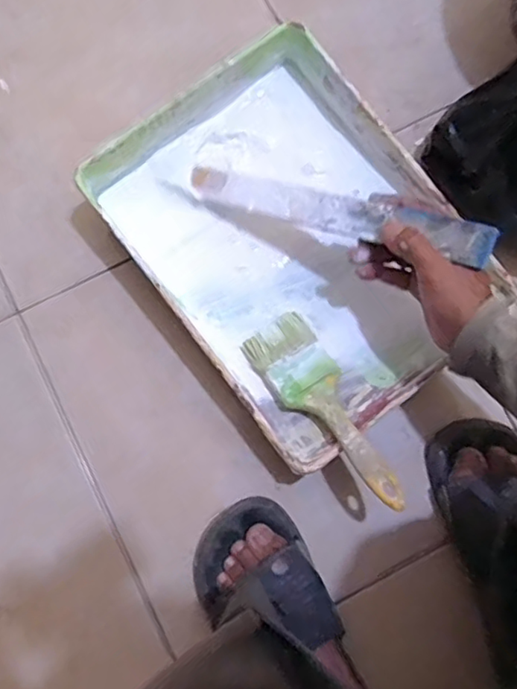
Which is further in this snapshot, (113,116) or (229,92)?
(113,116)

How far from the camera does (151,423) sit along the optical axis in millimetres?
607

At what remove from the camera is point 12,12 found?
26.58 inches

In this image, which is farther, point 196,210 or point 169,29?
point 169,29

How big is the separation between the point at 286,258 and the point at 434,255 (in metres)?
0.170

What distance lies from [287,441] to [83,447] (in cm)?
20.6

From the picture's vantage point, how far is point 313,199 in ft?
1.794

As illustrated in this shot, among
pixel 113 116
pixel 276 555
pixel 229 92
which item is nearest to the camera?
pixel 276 555

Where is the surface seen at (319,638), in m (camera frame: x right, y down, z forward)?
(0.052, 0.250, 0.517)

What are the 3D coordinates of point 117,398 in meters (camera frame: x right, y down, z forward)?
(-0.144, 0.055, 0.608)

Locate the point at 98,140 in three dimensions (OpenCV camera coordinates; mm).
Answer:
(-179, -229, 659)

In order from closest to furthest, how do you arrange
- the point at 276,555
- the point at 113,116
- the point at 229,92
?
1. the point at 276,555
2. the point at 229,92
3. the point at 113,116

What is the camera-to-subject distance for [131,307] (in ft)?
2.025

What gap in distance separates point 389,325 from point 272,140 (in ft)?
0.766

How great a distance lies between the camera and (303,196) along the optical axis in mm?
551

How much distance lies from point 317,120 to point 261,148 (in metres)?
0.068

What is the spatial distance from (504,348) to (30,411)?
17.47 inches

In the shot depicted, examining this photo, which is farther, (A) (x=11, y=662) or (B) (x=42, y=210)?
(B) (x=42, y=210)

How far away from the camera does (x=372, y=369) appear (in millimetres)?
583

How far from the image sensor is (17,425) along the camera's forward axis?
0.594 metres

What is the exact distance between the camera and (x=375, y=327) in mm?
594

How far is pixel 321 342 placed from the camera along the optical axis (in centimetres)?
58.7

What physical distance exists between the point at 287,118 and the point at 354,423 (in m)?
0.331
